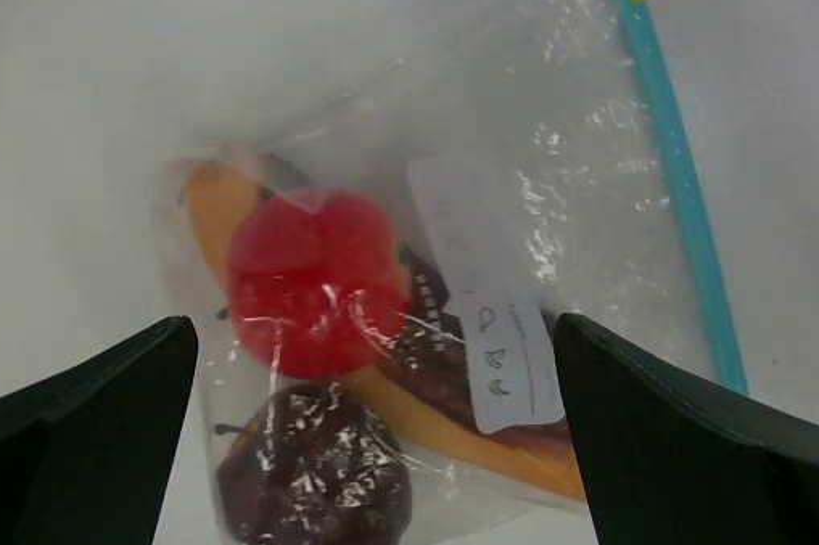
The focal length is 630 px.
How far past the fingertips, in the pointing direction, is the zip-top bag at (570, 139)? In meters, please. The zip-top bag at (570, 139): 0.160 meters.
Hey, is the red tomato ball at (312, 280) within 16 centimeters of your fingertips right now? Yes.
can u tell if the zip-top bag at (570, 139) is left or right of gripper right
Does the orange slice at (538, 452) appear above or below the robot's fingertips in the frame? The orange slice at (538, 452) appears below the robot's fingertips in the frame.
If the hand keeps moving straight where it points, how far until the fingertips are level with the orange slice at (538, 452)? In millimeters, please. Approx. 38 millimeters.
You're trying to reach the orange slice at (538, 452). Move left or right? That's right.
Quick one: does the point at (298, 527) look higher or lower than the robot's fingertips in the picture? The point at (298, 527) is lower in the picture.
